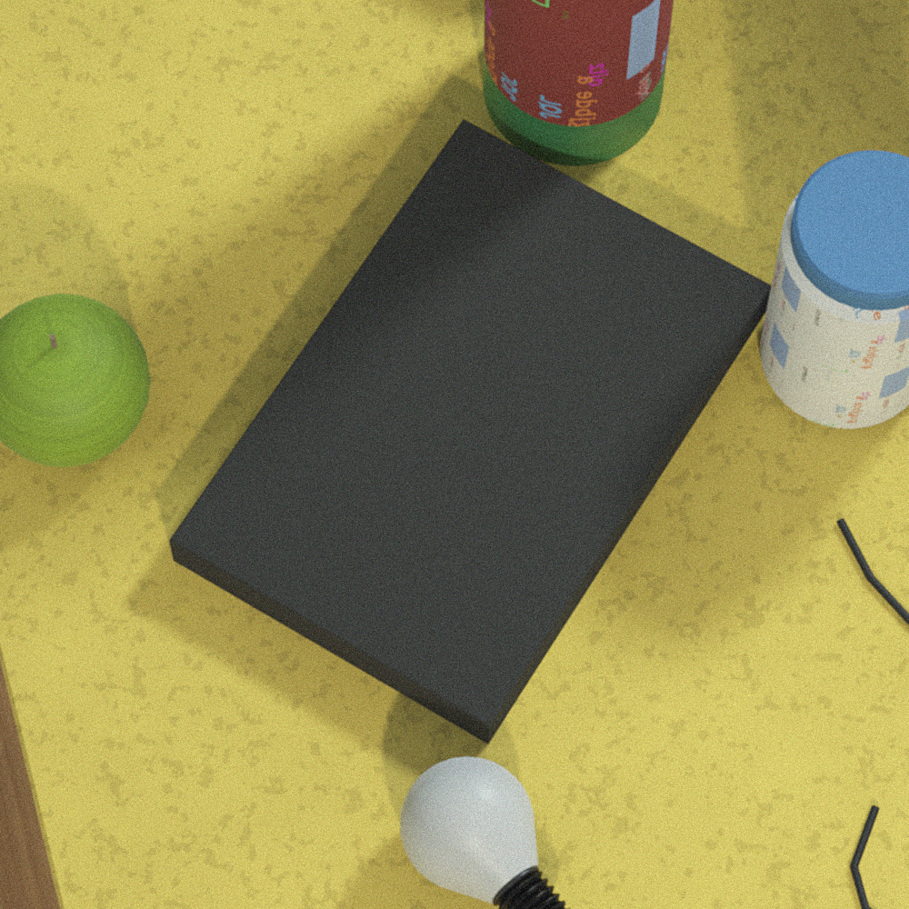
What's the camera's distance to the spot at pixel (261, 246)?
1.64 meters
How far away from the viewer does the bulb located at (475, 834) sit?
1.47 meters
What depth would a depth sensor at the camera report for the spot at pixel (44, 693)?
1.55 meters
Find the depth of the spot at pixel (367, 344).
1.59 meters
How far off is the box located at (472, 429) from whoever took this picture?
1.58 meters
The spot at pixel (253, 658) is how far from the camera?
1.56 meters
Has the spot at pixel (220, 181) got more than 3 meters of space between it and the camera?
No
How much is the distance from the spot at pixel (220, 181) to the spot at pixel (44, 693)?
0.27 meters
